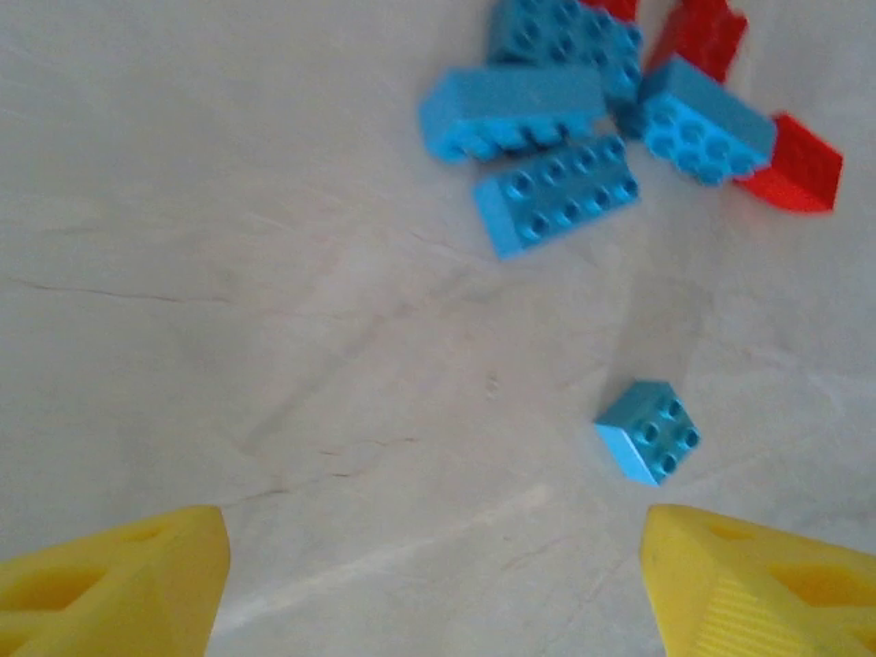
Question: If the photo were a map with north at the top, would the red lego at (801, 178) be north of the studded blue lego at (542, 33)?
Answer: no

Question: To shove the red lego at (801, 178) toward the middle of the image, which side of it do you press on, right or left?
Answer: right

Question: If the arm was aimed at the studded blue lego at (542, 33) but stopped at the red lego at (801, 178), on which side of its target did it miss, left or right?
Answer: right

